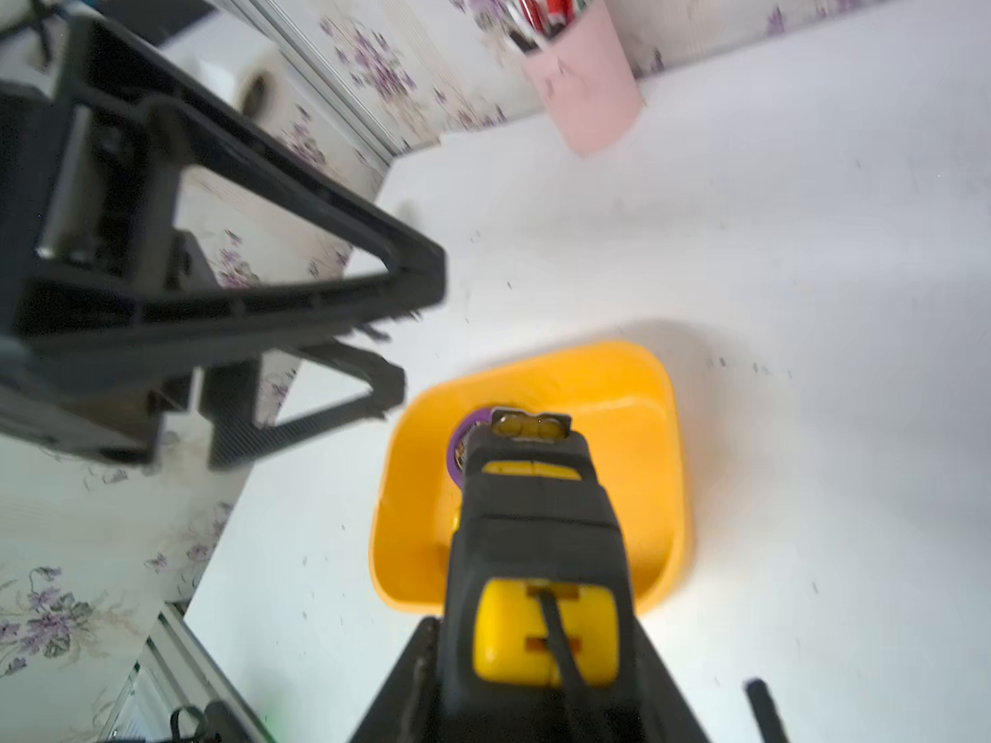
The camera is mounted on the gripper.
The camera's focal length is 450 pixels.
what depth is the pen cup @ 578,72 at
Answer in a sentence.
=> The distance from the camera to the pen cup @ 578,72 is 43.1 cm.
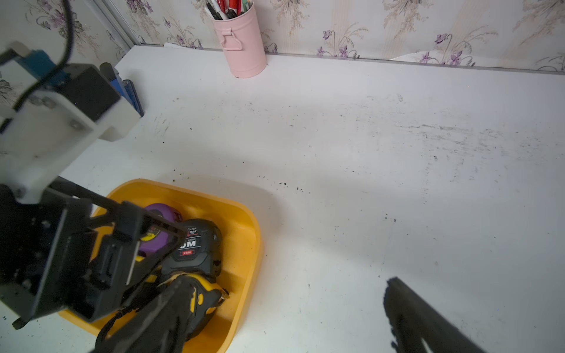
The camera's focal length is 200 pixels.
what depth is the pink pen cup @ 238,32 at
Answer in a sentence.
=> The distance from the camera to the pink pen cup @ 238,32 is 38.9 cm.
